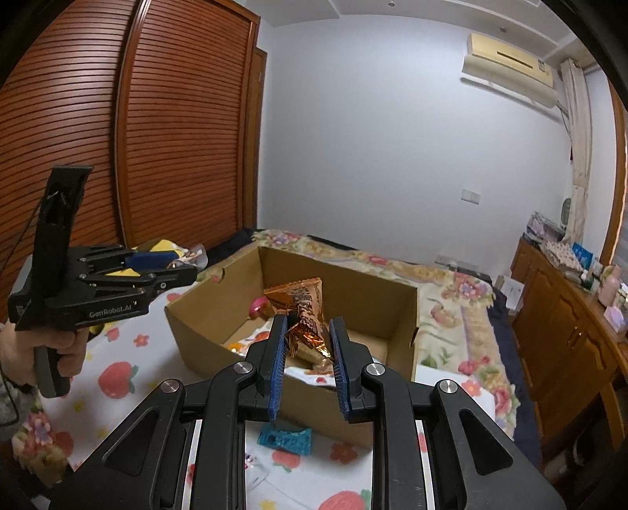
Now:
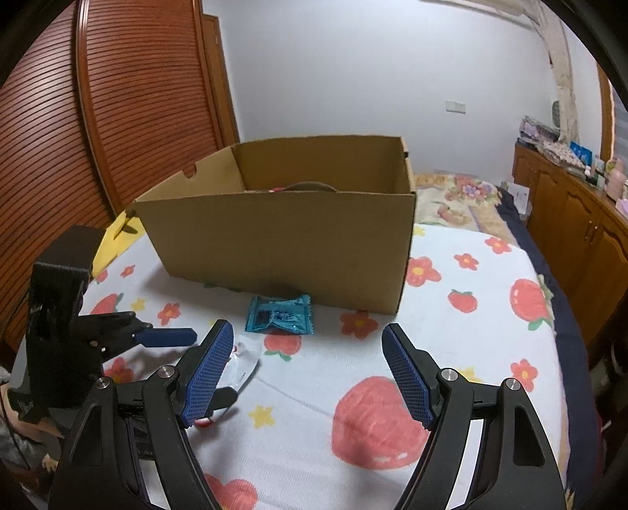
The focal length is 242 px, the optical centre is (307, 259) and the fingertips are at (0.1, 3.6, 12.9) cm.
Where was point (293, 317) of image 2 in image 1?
[297, 443]
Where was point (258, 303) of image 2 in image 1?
[270, 429]
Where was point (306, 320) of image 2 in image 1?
[306, 445]
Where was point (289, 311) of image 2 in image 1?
[294, 439]
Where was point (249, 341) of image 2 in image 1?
[262, 455]
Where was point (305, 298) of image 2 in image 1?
[308, 430]
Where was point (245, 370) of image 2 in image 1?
[258, 476]
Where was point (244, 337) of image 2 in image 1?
[258, 451]
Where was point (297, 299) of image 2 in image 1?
[301, 432]
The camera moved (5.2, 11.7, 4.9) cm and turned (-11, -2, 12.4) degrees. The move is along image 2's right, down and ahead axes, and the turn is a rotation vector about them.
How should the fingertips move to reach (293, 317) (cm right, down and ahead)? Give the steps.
In image 1: (297, 443)
Lens distortion: too large to triangulate
Depth by eye ≈ 21.6 cm
Right of the camera = (x − centre x) × depth ÷ focal length = (293 − 307) × 21.6 ÷ 242 = -1.2 cm
Down from the camera = (y − centre y) × depth ÷ focal length = (317 − 259) × 21.6 ÷ 242 = 5.2 cm
Offset = (right, down, depth) − fingertips = (-1.2, 5.2, 21.6) − (0.1, 3.6, 12.9) = (-1.3, 1.6, 8.7) cm
Would the fingertips close on that exact spot? no
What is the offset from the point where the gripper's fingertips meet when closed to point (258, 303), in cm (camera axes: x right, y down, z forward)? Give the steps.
In image 1: (270, 429)
Lens distortion: too large to triangulate
Depth by eye ≈ 23.0 cm
Right of the camera = (x − centre x) × depth ÷ focal length = (258 − 307) × 23.0 ÷ 242 = -4.7 cm
Down from the camera = (y − centre y) × depth ÷ focal length = (303 − 259) × 23.0 ÷ 242 = 4.2 cm
Offset = (right, down, depth) − fingertips = (-4.7, 4.2, 23.0) − (0.1, 3.6, 12.9) = (-4.8, 0.6, 10.1) cm
Would the fingertips close on that exact spot? no
